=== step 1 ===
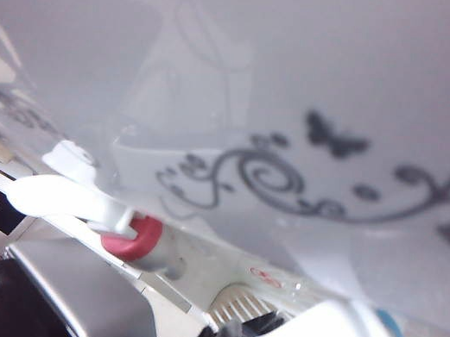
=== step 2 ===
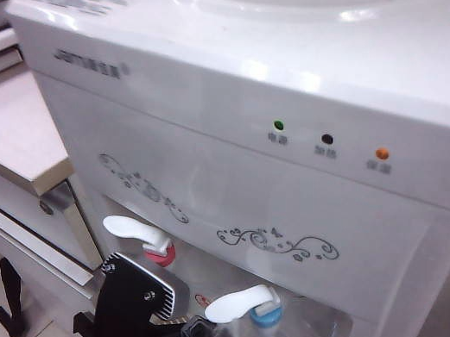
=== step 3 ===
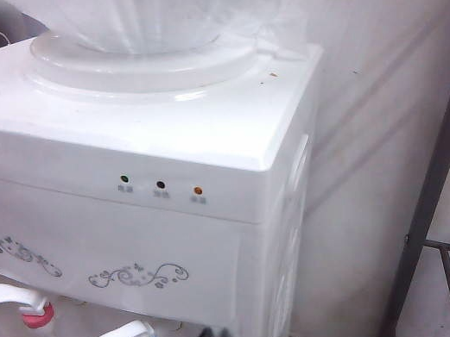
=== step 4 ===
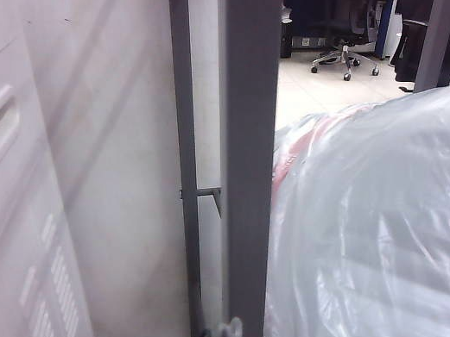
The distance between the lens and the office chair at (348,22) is 2957 millimeters.
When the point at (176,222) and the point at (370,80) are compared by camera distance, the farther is the point at (370,80).
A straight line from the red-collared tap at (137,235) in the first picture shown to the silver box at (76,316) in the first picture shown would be 64 millimeters long.
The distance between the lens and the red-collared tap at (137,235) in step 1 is 166 millimeters.
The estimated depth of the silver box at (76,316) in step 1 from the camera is 102 millimeters.
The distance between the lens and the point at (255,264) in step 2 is 260 millimeters.
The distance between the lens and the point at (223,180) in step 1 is 68 millimeters.
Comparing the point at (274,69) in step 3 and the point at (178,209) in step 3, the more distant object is the point at (274,69) in step 3.
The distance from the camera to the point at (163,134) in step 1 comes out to 68 millimeters.
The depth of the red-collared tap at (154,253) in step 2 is 332 millimeters.
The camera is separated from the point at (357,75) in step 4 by 2908 millimeters.
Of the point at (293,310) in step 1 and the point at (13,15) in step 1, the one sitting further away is the point at (293,310) in step 1.
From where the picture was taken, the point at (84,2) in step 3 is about 255 millimeters away.
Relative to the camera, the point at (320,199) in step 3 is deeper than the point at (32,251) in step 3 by 251 millimeters.
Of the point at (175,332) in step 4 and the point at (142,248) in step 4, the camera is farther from the point at (175,332) in step 4.
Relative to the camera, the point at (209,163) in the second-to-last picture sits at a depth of 226 millimeters.
